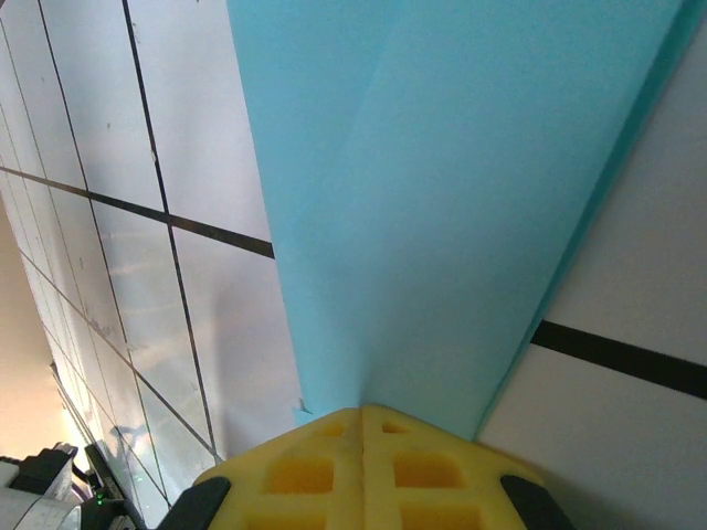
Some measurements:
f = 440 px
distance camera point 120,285 Point 120,285 is at a depth of 0.219 m.
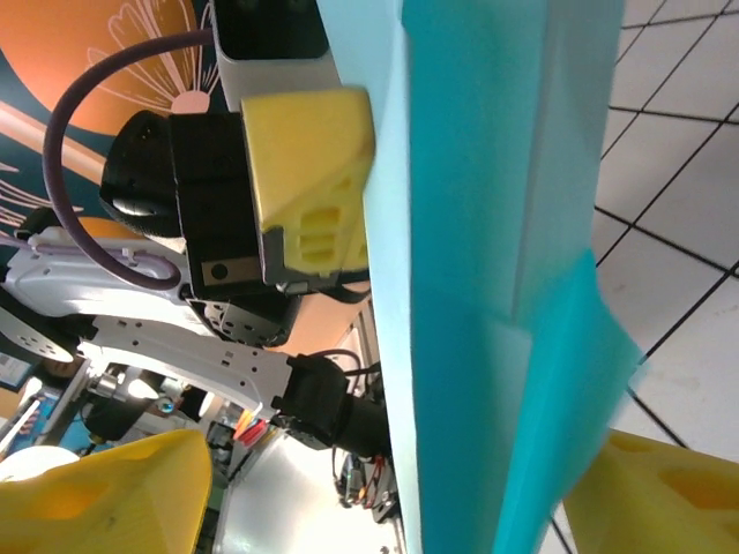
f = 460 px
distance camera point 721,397 Point 721,397 is at a depth of 0.263 m.
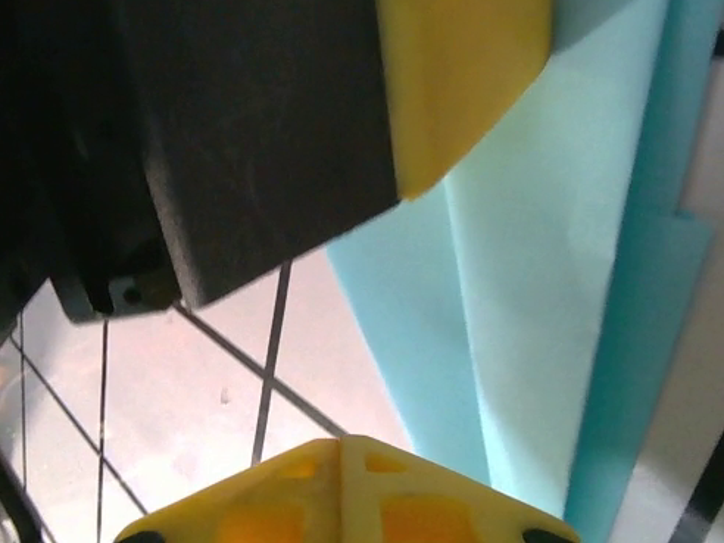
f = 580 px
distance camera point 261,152 Point 261,152 is at a depth of 0.072 m.
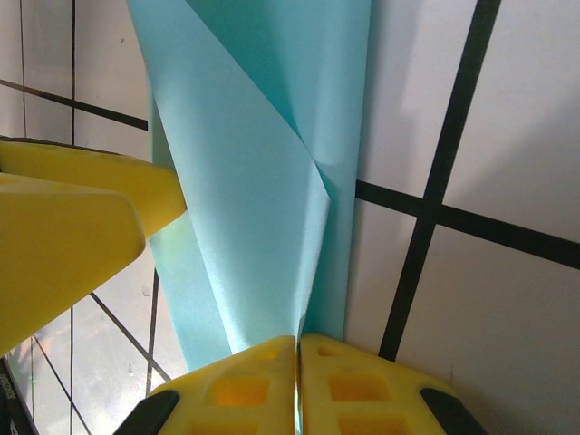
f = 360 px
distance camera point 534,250 Point 534,250 is at a depth of 0.059 m.
